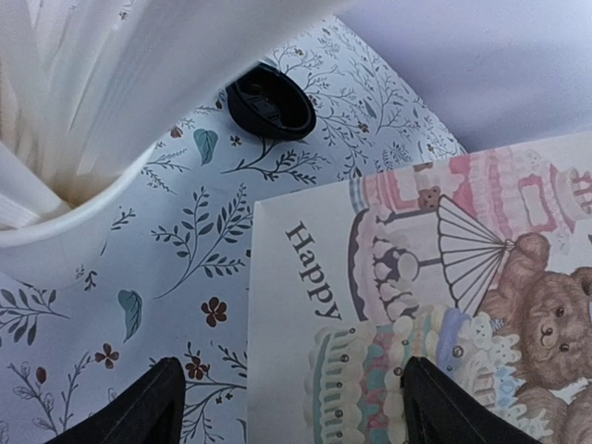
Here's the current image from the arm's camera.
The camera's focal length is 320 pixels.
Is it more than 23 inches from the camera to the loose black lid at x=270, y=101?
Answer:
no
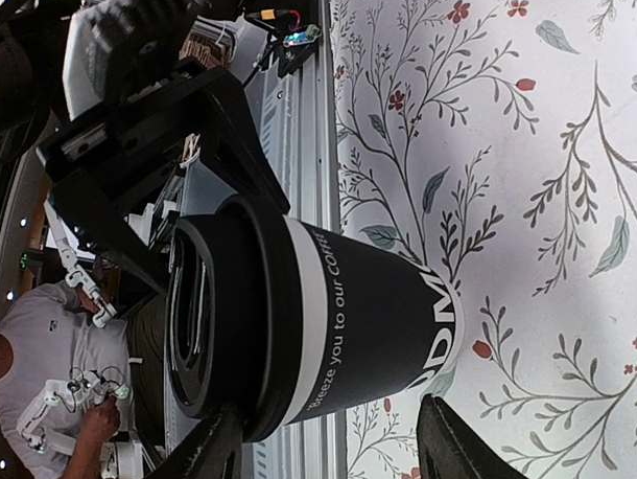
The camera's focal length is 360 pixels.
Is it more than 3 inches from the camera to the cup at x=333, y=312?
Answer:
yes
